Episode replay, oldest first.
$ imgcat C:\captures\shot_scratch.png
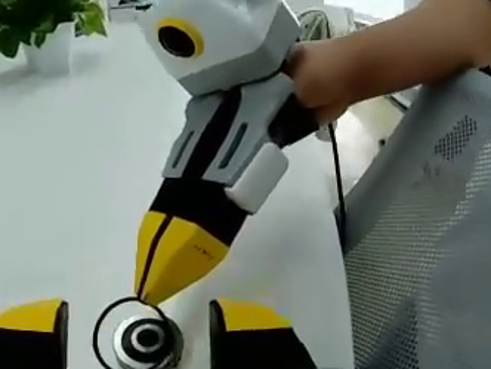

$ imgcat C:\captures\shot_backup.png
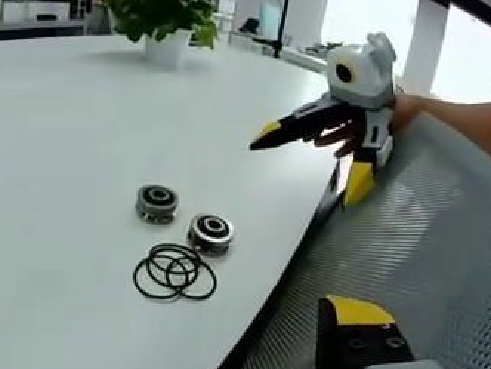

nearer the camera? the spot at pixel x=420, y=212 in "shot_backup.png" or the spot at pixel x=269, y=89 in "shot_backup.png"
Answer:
Looks like the spot at pixel x=420, y=212 in "shot_backup.png".
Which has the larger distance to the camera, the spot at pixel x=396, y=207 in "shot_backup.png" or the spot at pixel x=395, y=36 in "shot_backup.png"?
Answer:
The spot at pixel x=395, y=36 in "shot_backup.png" is the farther one.
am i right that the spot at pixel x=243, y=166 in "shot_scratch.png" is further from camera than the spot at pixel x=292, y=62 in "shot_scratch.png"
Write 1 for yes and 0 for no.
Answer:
0
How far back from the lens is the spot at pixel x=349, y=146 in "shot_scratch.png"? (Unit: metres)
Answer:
It's roughly 2.251 metres from the lens.
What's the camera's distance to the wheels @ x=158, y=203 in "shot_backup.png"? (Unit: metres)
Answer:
About 0.291 metres.
